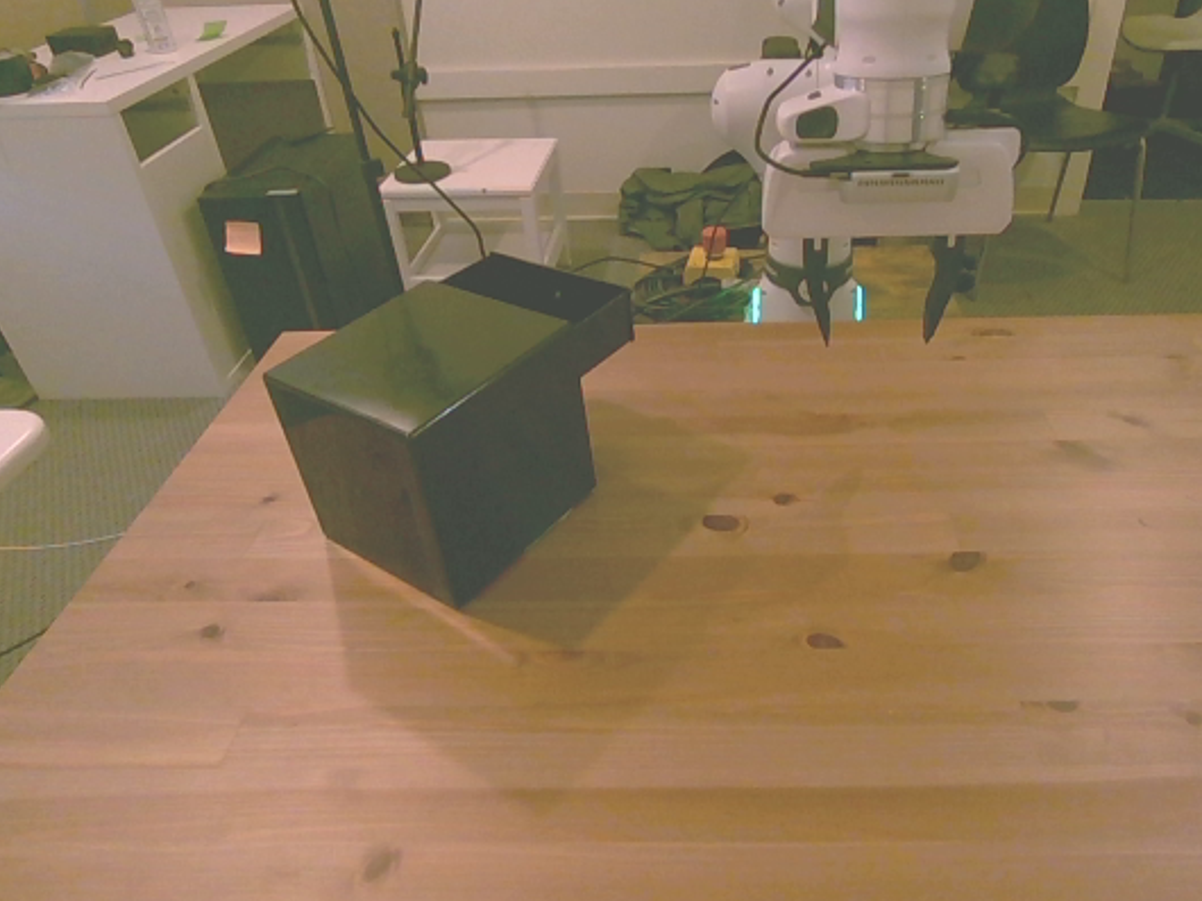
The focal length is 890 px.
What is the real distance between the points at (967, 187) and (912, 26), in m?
0.133
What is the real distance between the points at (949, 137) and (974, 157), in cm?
2.5
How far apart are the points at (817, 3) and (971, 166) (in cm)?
17.2
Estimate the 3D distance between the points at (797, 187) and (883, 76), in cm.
10.6
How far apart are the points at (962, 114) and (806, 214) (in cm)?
13.7
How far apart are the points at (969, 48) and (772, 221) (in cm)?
21.5
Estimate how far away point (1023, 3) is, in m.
0.684
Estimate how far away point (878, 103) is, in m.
0.640
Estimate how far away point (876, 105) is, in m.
0.642
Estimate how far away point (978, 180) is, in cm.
68.5
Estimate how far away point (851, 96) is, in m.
0.650
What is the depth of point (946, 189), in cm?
68.8
